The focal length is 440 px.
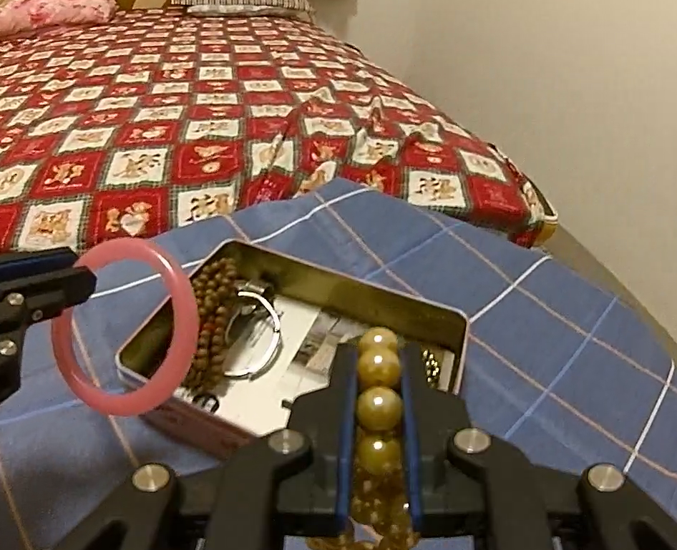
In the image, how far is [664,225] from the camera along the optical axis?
3.547ft

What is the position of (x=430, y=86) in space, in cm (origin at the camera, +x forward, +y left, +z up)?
(220.3, -49.4, 102.7)

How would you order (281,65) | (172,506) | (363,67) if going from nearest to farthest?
(172,506)
(281,65)
(363,67)

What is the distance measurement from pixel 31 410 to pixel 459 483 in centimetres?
28.2

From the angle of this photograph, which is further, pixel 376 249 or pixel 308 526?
pixel 376 249

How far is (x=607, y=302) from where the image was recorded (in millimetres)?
398

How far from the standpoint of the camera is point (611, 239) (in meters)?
1.297

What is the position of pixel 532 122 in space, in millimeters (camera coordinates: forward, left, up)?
(1562, -774, 608)

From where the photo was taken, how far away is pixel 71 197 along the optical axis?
437mm

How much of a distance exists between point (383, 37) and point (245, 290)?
2.389 meters

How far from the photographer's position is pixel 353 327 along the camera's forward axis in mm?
349

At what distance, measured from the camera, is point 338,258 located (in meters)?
0.408

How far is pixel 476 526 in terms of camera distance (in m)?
0.065

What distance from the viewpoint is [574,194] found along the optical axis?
1.428 meters

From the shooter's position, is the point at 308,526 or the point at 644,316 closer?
the point at 308,526

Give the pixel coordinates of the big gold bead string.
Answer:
(380, 406)

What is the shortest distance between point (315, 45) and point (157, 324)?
47.66 inches

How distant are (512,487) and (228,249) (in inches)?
12.10
